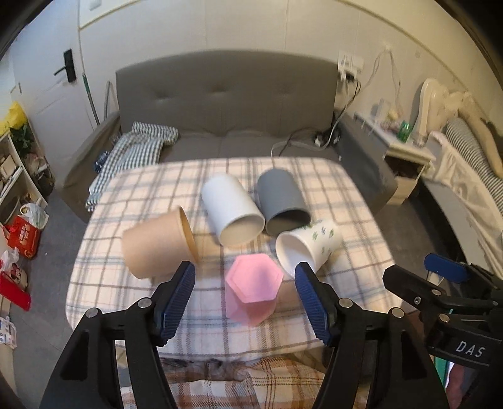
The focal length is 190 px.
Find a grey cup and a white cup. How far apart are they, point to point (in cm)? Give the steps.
Grey cup: pixel (281, 200), depth ≈ 27.3 cm
White cup: pixel (231, 211), depth ≈ 25.6 cm
Difference in the image plane ≈ 7.2 cm
Depth difference = 27.3 − 25.6 = 1.7 cm
Distance = √(difference in the image plane² + depth difference²) = √(7.2² + 1.7²) = 7.4 cm
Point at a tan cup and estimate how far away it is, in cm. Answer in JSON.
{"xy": [156, 247], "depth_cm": 20.8}
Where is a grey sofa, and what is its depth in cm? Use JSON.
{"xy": [220, 104], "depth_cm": 83.2}
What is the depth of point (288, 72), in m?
0.72
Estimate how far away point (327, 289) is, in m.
0.09
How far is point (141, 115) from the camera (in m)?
0.83
